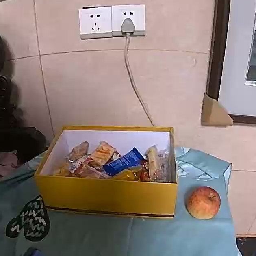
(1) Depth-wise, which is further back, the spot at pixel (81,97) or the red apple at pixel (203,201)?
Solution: The spot at pixel (81,97).
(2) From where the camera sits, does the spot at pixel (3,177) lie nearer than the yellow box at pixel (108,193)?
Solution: Nope.
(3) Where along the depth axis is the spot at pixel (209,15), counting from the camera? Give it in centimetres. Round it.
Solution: About 57 centimetres.
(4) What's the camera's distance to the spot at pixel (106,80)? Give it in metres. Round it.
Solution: About 0.70 metres.
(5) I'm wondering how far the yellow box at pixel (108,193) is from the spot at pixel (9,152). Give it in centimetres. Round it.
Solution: About 42 centimetres.
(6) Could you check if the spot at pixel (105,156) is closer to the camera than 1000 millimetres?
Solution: Yep.
